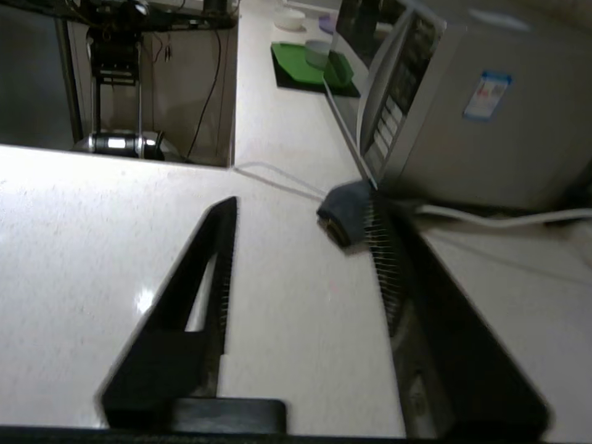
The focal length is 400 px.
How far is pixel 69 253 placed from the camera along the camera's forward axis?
0.46m

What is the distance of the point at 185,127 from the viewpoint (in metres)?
1.58

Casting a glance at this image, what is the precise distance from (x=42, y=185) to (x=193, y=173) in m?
0.21

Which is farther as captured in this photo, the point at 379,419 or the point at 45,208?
the point at 45,208

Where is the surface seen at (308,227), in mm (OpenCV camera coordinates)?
(17, 8, 576)

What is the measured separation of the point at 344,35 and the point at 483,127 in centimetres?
39.8

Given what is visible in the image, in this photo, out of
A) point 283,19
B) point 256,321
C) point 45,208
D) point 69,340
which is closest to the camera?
point 69,340

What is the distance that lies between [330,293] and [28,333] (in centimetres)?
33.0

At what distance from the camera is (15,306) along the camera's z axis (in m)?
0.39

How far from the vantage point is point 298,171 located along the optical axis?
68.1 centimetres

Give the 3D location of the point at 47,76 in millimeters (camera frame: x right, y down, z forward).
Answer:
(-917, -539, 1393)

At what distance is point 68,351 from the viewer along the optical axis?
0.37 m

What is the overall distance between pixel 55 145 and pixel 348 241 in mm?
1526

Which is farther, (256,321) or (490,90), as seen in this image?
(490,90)

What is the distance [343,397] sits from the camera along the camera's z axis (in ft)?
1.29

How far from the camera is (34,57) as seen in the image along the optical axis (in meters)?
1.34

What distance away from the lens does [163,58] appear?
1.36 metres

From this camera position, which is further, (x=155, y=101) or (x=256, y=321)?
(x=155, y=101)

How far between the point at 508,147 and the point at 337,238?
0.30m

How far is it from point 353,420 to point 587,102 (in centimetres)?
56.1

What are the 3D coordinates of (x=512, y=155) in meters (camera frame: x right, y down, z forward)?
(0.332, -0.104, 0.630)

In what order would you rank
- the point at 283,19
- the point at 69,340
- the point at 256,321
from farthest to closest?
the point at 283,19, the point at 256,321, the point at 69,340

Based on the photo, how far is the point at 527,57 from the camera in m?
0.54
